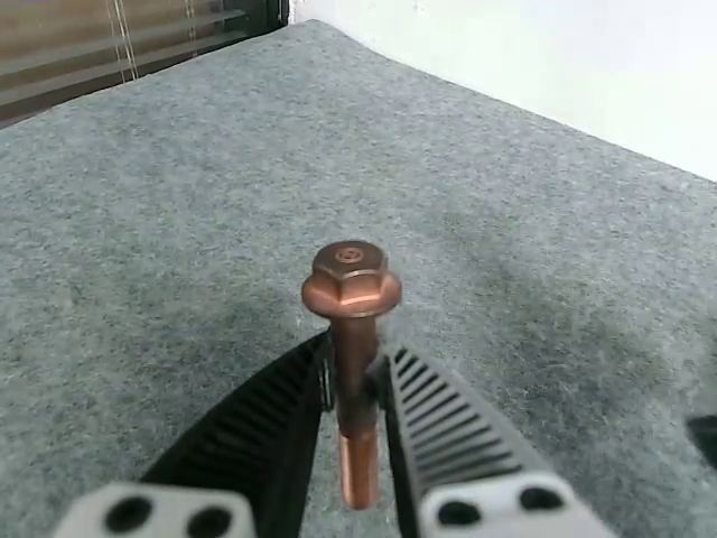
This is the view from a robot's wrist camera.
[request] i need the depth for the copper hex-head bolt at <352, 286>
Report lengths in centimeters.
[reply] around 11.4 cm
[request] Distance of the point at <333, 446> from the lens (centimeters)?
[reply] around 22.4 cm
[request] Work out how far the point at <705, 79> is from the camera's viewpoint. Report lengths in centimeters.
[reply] around 37.2 cm
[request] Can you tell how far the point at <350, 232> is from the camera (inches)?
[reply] around 12.9 in
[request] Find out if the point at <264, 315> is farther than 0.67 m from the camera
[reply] nope
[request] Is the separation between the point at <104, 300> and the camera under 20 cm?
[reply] nope
